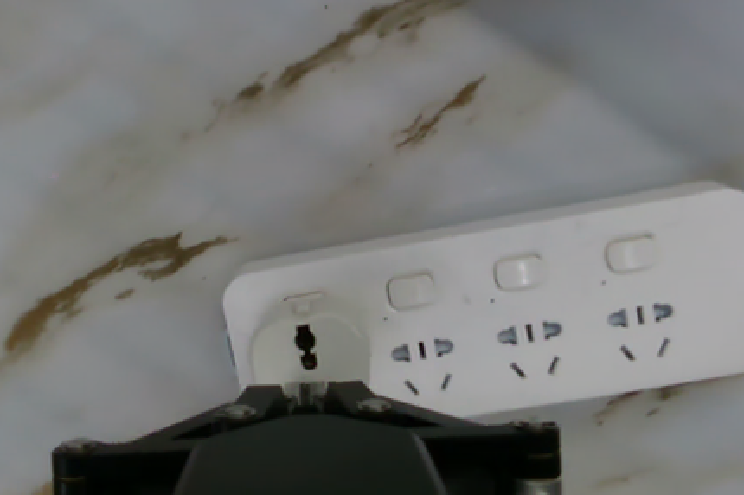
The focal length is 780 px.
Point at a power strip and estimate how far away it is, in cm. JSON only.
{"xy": [594, 298], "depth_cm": 30.3}
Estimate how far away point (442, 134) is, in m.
0.327
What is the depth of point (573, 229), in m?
0.300
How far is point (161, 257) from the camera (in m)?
0.340
